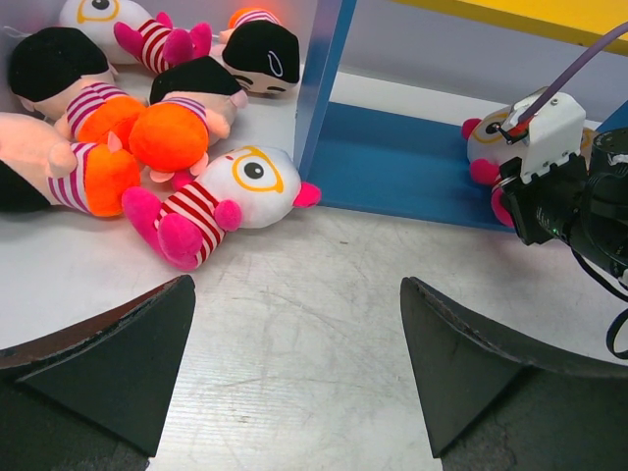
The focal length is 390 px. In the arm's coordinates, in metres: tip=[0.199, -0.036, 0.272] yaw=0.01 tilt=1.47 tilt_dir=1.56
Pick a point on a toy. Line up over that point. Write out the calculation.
Toy: at (249, 186)
Where the gripper would land: (251, 406)
Gap right in the image: about -0.027 m
Gap up in the image: about 0.193 m
Image right, in the arm's axes = (cos(yaw), sin(yaw)) = (cos(0.01), sin(0.01)) = (1.000, 0.010)
Image up, in the arm's axes = (-sin(yaw), cos(yaw)) = (-0.010, 1.000)
Move = gap right * image right + gap up * image up = -0.027 * (1.000, 0.010) + 0.193 * (-0.010, 1.000) = (-0.029, 0.193) m
Goal = tip + move = (0.199, -0.036) + (-0.029, 0.193) = (0.170, 0.157) m
Length of the move = sqrt((-0.029)^2 + 0.193^2) = 0.195 m
Lined up before the move (within 0.02 m)? 0.195 >= 0.02, so no
